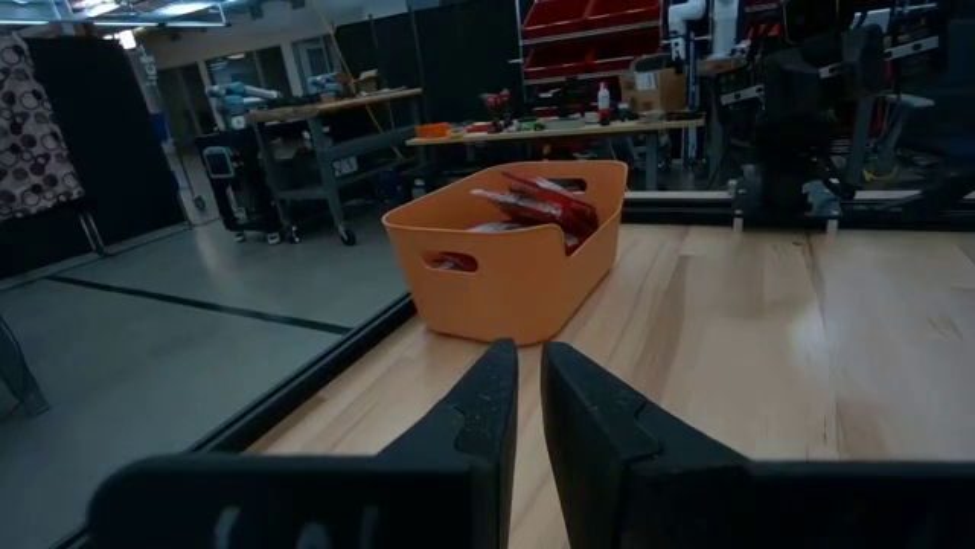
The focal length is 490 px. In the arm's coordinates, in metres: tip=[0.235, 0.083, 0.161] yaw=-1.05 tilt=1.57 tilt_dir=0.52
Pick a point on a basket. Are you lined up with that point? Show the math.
Basket: at (512, 299)
Spot straight below the gripper: below the image
Gap right in the image ≈ -0.003 m
Gap up in the image ≈ 0.311 m
Image right, in the arm's axes = (cos(yaw), sin(yaw)) = (cos(-1.05), sin(-1.05)) = (0.498, -0.867)
Image up, in the arm's axes = (-sin(yaw), cos(yaw)) = (0.867, 0.498)
Move = gap right × image right + gap up × image up = -0.003 × (0.498, -0.867) + 0.311 × (0.867, 0.498) = (0.268, 0.157) m
Goal = tip + move = (0.235, 0.083) + (0.268, 0.157) = (0.503, 0.240) m
Distance to move = √(0.268² + 0.157²) = 0.311 m
Lined up (within 0.02 m)? 0.311 ≥ 0.02, so no
